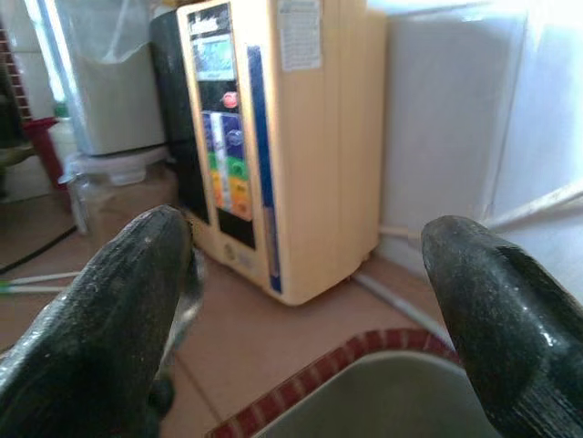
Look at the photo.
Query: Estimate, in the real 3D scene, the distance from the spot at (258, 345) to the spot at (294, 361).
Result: 4.0 centimetres
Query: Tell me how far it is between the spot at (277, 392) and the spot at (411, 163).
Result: 26.6 centimetres
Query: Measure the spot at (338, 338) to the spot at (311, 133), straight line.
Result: 19.2 centimetres
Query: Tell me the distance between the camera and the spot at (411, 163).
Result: 39.2 centimetres
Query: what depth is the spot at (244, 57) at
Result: 28.1 centimetres
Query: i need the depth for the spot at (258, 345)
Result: 33.8 centimetres
